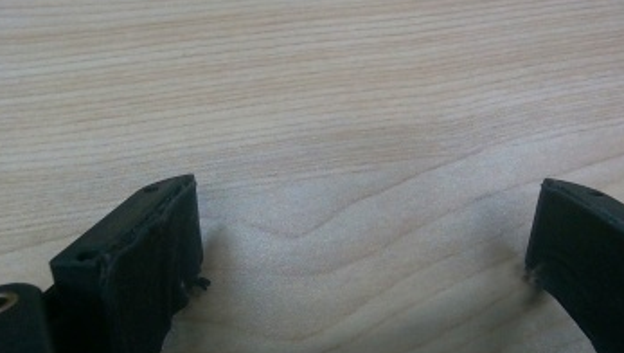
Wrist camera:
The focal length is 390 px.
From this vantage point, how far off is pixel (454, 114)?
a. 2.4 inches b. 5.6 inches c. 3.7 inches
b

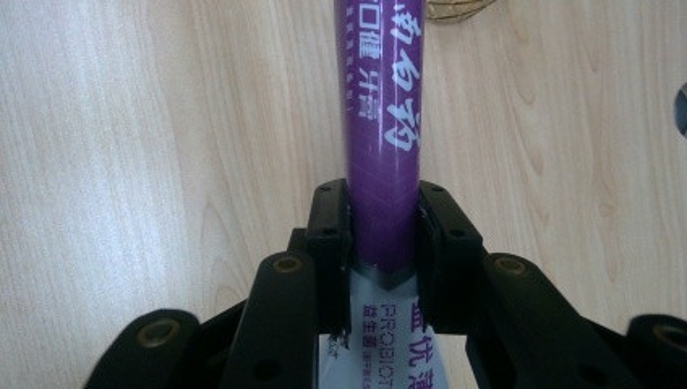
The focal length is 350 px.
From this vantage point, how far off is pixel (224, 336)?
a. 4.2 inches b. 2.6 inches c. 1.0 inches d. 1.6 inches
b

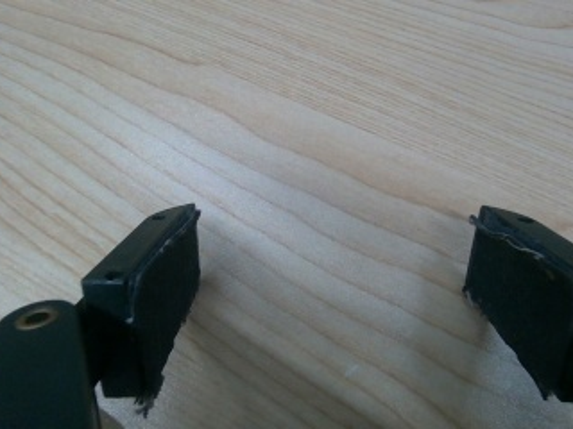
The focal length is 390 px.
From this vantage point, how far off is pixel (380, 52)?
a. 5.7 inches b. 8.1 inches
a

